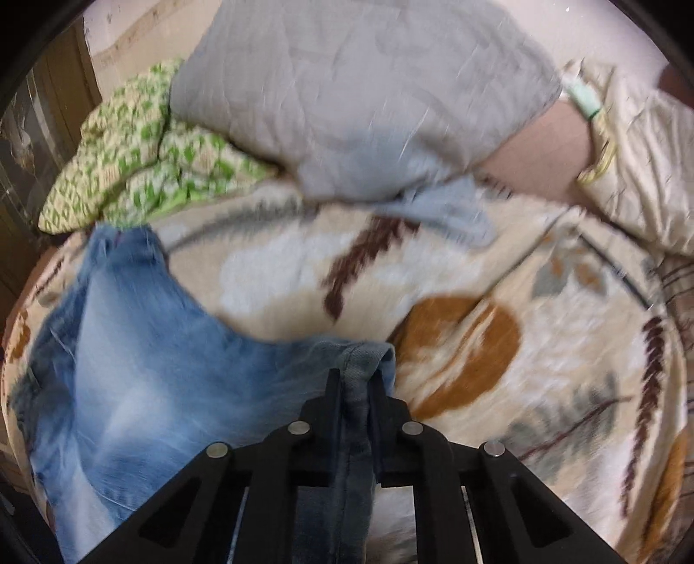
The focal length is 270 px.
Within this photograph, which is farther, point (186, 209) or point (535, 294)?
point (186, 209)

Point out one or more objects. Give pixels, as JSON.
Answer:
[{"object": "denim", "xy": [143, 347]}]

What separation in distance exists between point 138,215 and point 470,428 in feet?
1.61

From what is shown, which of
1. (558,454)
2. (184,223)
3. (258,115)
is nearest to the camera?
(558,454)

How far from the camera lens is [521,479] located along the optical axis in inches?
1.96

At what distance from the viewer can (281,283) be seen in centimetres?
22.1

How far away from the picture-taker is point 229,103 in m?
0.22

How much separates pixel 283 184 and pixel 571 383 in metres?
0.37

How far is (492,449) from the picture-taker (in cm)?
6.2

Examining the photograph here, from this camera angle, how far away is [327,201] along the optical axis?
26.0 cm

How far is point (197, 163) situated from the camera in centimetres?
29.9

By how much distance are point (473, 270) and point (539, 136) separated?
0.24 metres

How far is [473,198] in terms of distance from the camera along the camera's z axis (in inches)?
10.56

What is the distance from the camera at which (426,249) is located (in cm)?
22.9

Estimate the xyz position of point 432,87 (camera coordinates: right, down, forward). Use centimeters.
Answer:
(7.3, -19.8, 17.4)

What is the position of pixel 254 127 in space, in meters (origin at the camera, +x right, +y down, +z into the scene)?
(-0.106, -0.195, 0.229)

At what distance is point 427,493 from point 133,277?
0.903 ft

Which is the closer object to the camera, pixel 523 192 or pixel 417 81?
pixel 417 81
